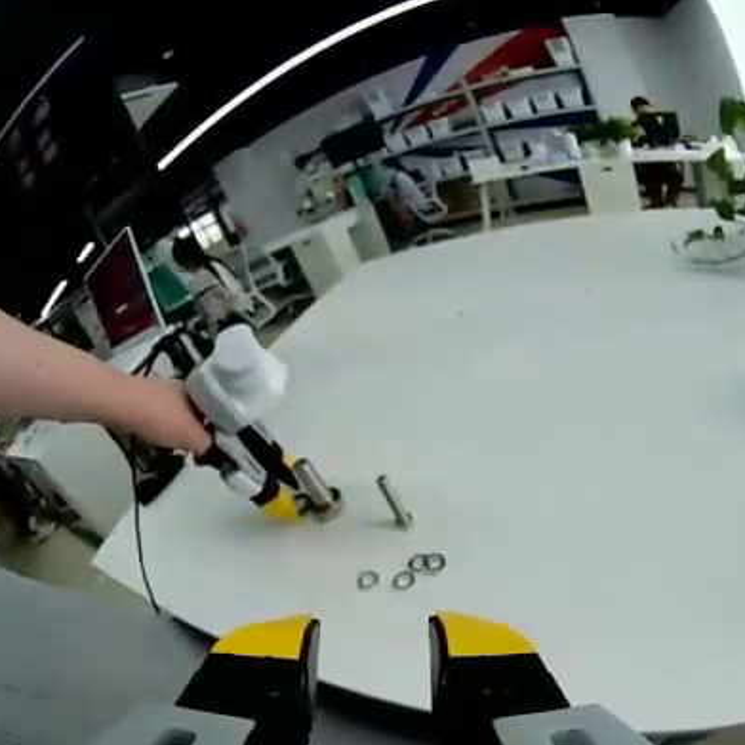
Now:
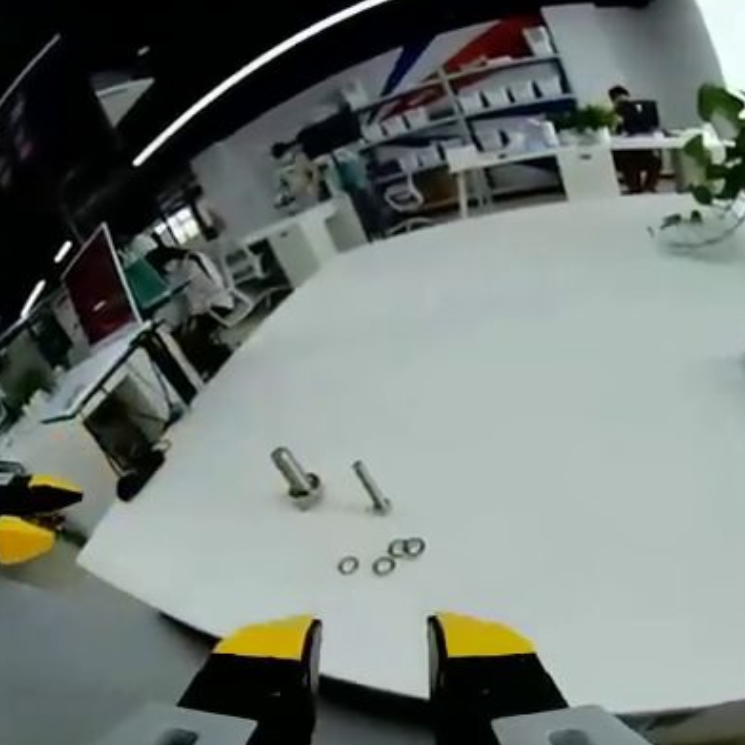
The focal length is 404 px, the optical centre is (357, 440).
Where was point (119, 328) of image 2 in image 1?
[141, 331]
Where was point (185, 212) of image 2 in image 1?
[209, 217]
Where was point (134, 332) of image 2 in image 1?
[156, 336]
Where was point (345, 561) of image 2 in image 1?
[365, 575]
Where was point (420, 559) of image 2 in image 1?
[439, 574]
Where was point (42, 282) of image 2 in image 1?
[64, 283]
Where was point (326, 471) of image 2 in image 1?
[349, 484]
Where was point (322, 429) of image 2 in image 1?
[344, 441]
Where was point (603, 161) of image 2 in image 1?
[624, 173]
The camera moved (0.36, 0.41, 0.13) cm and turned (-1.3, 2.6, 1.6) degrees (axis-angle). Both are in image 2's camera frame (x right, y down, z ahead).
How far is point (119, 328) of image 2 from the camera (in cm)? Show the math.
Same point in image 1: (141, 331)
Lens distortion: too large to triangulate
Depth by eye ≈ 76.7 cm
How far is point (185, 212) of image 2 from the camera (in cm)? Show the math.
Same point in image 1: (209, 217)
Lens distortion: too large to triangulate
Depth by eye ≈ 491.8 cm
